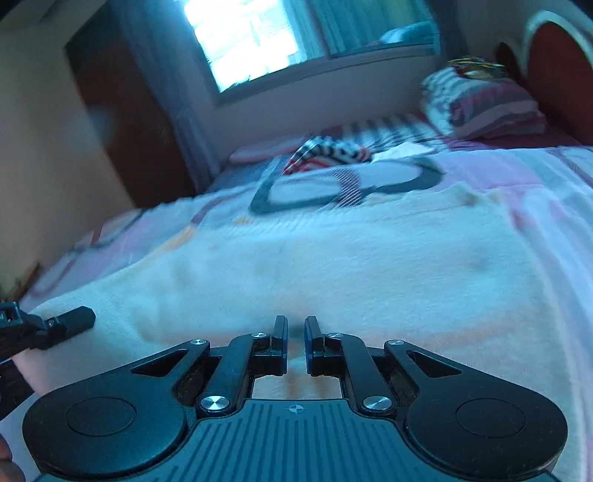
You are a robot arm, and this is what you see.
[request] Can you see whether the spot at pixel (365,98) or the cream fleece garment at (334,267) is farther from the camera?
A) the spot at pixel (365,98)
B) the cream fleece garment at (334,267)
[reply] A
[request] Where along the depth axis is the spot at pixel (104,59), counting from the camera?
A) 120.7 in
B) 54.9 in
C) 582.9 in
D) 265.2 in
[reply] B
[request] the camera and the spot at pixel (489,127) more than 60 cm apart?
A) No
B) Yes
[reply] B
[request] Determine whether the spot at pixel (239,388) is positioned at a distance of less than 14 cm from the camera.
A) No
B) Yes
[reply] B
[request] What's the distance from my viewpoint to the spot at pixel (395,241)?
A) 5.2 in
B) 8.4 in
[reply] B
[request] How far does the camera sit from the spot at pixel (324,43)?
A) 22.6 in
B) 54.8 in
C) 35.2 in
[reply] B
